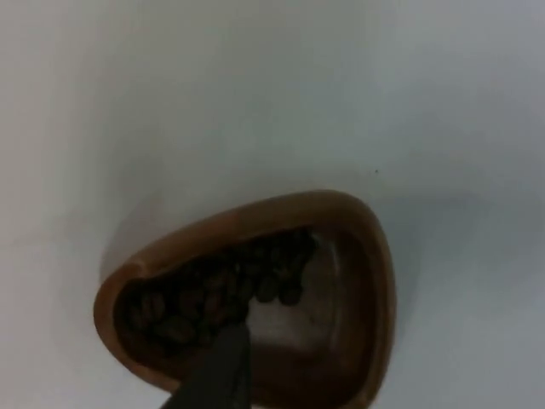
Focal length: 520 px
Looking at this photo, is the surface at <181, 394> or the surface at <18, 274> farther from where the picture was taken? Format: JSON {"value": "surface at <18, 274>"}
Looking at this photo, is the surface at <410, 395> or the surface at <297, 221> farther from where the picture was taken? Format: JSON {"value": "surface at <410, 395>"}
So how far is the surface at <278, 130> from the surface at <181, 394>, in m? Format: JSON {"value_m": 0.115}
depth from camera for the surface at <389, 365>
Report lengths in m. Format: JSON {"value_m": 0.196}
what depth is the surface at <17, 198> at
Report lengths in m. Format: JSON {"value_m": 0.178}
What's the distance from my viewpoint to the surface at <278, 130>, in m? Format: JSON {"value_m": 0.183}
